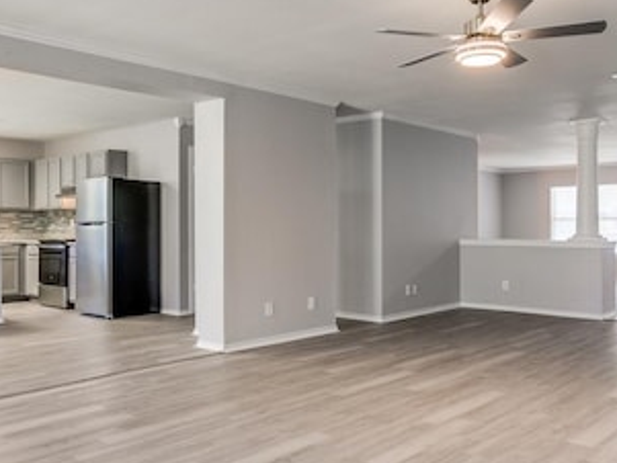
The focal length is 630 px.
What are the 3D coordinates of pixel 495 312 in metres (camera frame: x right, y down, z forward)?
(2.40, 1.04, 8.28)

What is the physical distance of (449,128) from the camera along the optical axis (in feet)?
28.1

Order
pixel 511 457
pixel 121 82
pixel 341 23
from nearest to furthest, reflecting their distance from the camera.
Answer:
pixel 511 457 < pixel 341 23 < pixel 121 82

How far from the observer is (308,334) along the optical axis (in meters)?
6.31

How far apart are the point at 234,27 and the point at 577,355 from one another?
394cm

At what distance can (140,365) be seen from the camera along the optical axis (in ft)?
16.6

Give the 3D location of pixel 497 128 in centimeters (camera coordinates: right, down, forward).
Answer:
(252, -139, 856)

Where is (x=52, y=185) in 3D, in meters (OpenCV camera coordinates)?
(-3.95, -0.71, 9.64)

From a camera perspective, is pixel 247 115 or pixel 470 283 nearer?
pixel 247 115

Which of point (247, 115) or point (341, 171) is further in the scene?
point (341, 171)

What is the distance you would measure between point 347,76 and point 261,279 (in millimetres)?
1995

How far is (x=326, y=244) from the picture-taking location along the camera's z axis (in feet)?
21.5

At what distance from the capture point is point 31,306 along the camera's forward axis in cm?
902

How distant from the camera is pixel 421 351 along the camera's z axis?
18.6 ft

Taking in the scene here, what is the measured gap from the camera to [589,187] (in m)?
7.99

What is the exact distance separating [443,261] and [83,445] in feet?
20.3

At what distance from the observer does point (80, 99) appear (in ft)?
21.9

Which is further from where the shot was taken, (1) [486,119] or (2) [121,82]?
(1) [486,119]

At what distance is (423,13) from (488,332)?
3.87 m

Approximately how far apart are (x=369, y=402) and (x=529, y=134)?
6.28 metres

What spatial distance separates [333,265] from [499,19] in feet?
12.3

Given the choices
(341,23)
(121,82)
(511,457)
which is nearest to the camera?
(511,457)

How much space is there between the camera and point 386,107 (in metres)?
7.13
